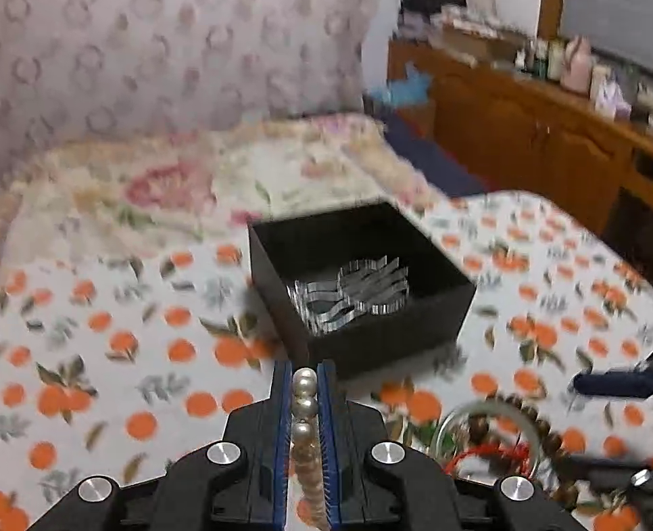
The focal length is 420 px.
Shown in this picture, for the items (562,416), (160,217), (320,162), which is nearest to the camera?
(562,416)

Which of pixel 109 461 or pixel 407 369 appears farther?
pixel 407 369

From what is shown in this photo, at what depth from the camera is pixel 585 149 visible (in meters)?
1.251

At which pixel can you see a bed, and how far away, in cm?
[184,188], 107.0 cm

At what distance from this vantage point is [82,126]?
5.620 feet

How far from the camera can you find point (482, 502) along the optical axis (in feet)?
0.207

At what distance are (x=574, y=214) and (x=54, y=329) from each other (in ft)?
5.271

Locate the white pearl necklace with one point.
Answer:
[304, 411]

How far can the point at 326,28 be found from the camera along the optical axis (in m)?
1.936

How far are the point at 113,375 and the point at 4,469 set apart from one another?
10.9cm

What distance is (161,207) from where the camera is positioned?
98.2 centimetres

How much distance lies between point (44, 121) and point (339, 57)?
1574mm

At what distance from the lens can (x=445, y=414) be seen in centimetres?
25.8

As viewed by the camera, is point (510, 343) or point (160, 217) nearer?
point (510, 343)

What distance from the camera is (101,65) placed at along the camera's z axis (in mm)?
1593

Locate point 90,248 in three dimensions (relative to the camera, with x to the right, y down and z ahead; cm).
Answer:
(-52.2, -3.9, 82.0)

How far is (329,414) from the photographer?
0.096 m

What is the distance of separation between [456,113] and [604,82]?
74.8 cm

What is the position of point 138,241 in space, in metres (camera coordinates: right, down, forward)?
(-0.413, -0.053, 0.853)

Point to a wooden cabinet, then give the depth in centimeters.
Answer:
(543, 134), 141.4 centimeters
